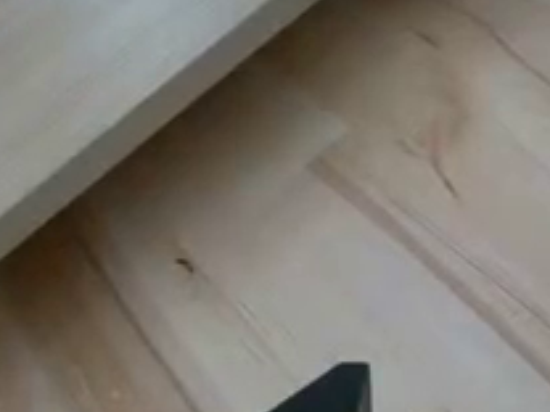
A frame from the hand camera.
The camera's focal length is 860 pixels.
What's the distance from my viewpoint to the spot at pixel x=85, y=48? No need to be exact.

Maybe 0.33 metres.

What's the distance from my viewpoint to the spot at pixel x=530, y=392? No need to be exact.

Maybe 0.22 metres.

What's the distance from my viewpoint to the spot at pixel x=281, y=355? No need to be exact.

Maybe 0.26 metres.

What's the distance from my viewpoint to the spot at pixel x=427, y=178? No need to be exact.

Maybe 0.28 metres.

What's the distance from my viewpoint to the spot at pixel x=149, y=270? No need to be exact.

Maybe 0.31 metres.

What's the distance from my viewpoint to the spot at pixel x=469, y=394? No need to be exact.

Maybe 0.22 metres.

